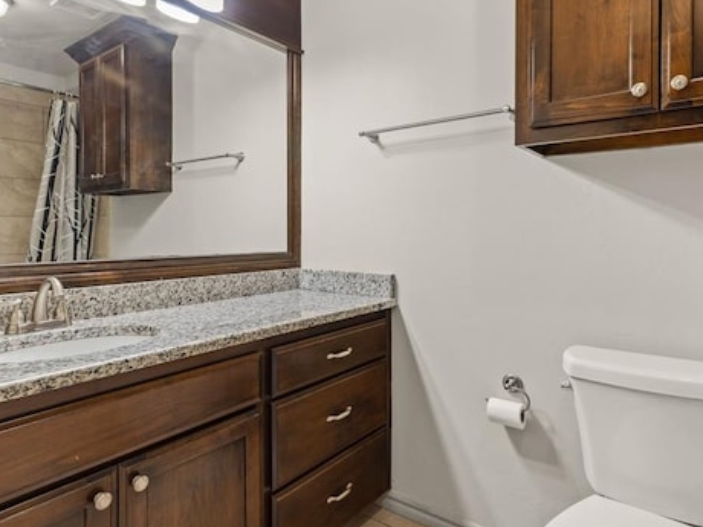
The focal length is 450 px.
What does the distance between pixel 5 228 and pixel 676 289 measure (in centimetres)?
198

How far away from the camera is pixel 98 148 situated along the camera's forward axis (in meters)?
1.59

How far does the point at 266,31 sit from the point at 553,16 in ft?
4.20

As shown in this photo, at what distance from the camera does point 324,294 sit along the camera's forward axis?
2.06m

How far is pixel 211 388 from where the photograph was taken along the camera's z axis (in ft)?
4.08

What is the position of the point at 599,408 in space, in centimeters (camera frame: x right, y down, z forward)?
(68, 39, 123)

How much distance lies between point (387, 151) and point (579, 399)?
3.74 ft

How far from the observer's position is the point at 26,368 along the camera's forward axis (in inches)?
38.4

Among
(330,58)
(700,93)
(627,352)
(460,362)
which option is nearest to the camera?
(700,93)

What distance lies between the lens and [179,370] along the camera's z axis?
1179 mm

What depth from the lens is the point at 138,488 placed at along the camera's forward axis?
1.09 metres

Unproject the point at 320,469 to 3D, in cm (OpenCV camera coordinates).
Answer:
(-10, 69, 157)

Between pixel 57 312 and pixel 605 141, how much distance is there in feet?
5.57

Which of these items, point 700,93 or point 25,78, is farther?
point 25,78

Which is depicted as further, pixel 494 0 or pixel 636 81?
pixel 494 0

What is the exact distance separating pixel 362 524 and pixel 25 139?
5.92 feet

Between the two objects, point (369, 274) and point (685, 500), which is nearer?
point (685, 500)

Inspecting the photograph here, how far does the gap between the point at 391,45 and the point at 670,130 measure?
110 cm

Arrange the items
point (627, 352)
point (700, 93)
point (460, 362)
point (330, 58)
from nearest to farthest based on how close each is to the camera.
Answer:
1. point (700, 93)
2. point (627, 352)
3. point (460, 362)
4. point (330, 58)

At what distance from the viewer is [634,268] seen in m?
1.34

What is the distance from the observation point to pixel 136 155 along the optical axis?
1724 mm

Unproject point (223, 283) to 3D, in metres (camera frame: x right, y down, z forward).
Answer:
(-0.52, 0.08, 1.92)

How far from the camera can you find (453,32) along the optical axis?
1.64 meters
